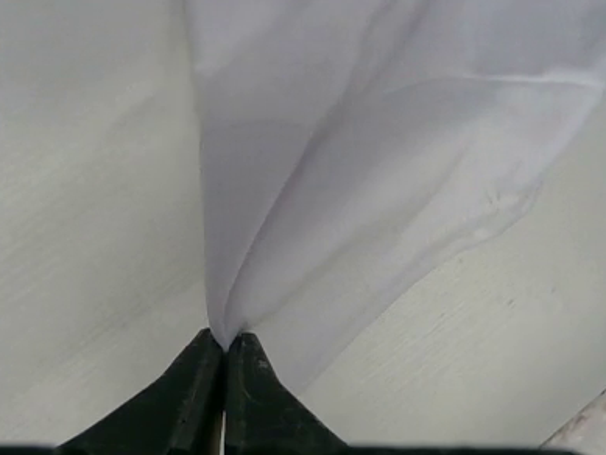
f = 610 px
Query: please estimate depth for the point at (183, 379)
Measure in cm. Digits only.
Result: 10.4
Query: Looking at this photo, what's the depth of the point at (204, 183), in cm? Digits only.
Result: 30.6
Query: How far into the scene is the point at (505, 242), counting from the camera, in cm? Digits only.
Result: 39.7
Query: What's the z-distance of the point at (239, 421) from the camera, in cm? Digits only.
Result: 8.7
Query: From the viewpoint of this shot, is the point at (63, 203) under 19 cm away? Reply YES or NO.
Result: NO
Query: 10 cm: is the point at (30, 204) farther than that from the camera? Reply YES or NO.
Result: YES
